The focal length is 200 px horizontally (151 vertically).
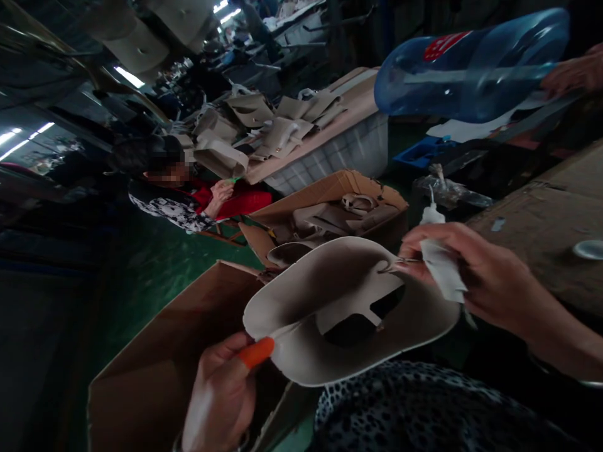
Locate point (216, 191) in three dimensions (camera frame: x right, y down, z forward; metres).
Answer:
(-0.353, -0.191, 0.802)

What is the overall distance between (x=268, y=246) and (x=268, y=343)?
78.2cm

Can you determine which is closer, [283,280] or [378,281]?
[283,280]

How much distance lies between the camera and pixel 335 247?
0.885ft

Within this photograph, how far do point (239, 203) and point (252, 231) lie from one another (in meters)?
0.22

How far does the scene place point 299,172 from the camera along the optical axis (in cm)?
95.6

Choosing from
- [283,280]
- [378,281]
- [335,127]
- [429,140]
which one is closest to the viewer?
[283,280]

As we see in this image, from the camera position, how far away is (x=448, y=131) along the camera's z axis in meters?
1.12

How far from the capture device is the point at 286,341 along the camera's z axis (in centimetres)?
23.4

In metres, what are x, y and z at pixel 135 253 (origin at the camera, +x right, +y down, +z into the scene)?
(-1.664, 0.360, 1.928)

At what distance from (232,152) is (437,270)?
3.104ft

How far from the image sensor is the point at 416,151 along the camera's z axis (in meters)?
1.18

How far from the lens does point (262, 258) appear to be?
818 mm

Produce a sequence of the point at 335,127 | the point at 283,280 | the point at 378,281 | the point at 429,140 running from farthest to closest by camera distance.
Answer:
the point at 429,140, the point at 335,127, the point at 378,281, the point at 283,280

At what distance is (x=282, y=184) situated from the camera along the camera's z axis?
0.96 m

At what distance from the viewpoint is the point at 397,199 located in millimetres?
754

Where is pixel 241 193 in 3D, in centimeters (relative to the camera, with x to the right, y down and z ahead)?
(-31.6, -22.6, 101.4)

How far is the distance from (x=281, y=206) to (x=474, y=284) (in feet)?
3.08

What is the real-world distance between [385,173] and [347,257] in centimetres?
121.7

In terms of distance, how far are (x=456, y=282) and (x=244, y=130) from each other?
5.462 feet

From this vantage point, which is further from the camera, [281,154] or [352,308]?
[281,154]

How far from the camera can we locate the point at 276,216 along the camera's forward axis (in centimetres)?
111.0
